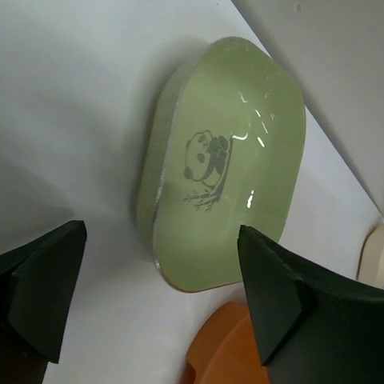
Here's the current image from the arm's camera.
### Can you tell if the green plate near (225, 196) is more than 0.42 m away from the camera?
No.

